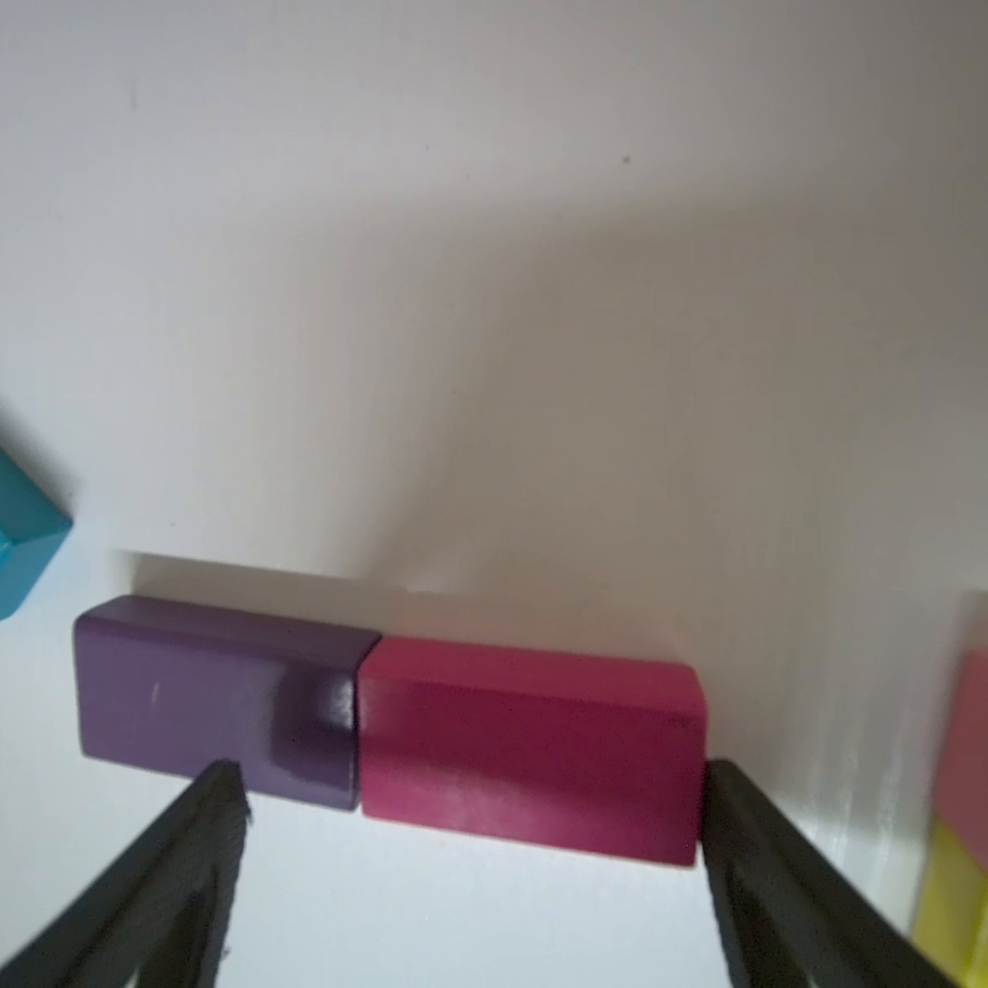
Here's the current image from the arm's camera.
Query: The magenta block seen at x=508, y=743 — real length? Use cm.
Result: 5.8 centimetres
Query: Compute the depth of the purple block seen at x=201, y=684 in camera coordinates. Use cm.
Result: 10.5 centimetres
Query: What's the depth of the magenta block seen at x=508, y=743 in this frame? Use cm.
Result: 9.4 centimetres
